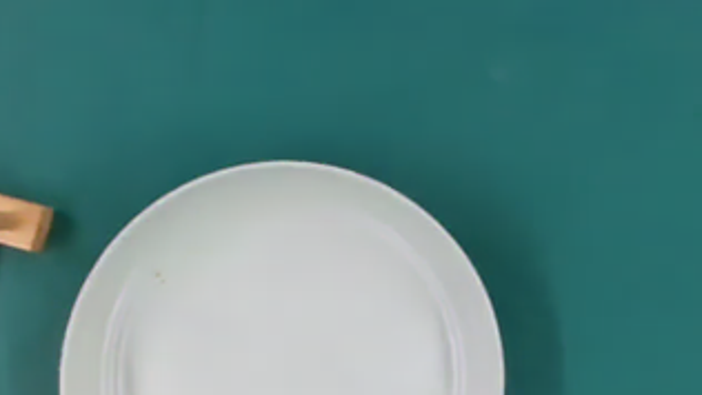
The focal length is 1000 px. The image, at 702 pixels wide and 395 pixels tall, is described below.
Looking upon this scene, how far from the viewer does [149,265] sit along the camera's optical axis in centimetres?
47.1

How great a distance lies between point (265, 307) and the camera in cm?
47.5

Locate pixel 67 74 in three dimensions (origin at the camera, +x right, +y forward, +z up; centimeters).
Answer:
(-13.5, 49.5, 5.9)

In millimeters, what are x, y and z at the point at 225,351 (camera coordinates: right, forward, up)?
(-58, 475, -72)

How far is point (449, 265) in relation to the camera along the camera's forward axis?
0.467m

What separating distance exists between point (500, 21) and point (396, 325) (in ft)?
0.506

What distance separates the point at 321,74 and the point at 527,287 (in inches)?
5.61

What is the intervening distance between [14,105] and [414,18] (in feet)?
0.641

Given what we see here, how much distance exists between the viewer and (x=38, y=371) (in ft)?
1.608

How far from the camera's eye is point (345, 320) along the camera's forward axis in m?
0.475

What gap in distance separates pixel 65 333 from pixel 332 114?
16.4 centimetres

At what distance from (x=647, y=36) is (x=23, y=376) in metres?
0.339

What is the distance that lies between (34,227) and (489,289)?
214 mm

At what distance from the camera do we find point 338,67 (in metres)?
0.485

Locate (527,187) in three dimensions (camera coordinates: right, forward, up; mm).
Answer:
(85, 475, 5)

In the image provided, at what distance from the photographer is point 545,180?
47.5cm

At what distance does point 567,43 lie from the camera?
0.476m

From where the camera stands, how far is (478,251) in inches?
18.75
